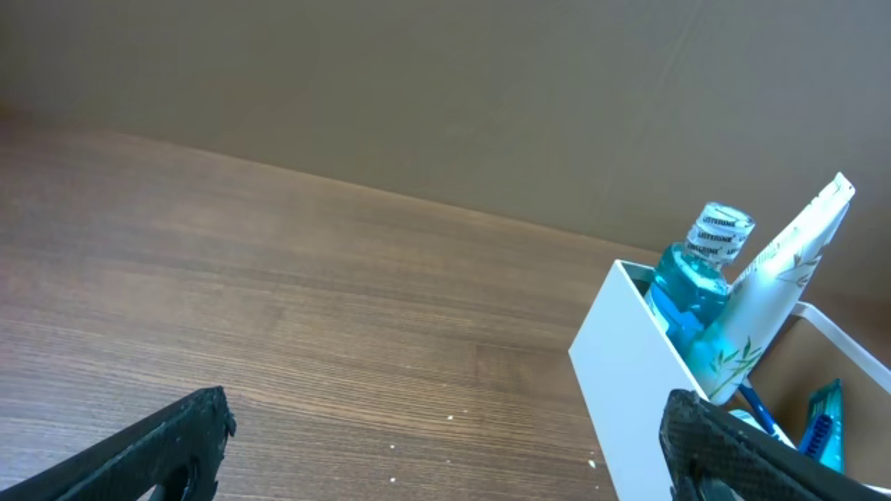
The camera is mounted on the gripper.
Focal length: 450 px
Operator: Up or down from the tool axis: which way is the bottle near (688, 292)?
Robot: down
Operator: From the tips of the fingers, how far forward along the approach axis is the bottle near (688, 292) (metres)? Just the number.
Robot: 0.194
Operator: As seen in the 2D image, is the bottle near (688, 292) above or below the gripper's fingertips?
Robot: above
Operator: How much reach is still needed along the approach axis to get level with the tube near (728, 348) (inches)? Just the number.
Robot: 7.2
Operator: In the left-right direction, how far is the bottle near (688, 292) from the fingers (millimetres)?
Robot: right: 166
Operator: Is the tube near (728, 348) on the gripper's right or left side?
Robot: right
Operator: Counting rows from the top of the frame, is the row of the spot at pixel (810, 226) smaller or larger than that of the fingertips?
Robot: smaller
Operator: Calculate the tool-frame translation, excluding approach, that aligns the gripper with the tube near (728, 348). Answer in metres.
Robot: right: 0.199, then down: 0.128
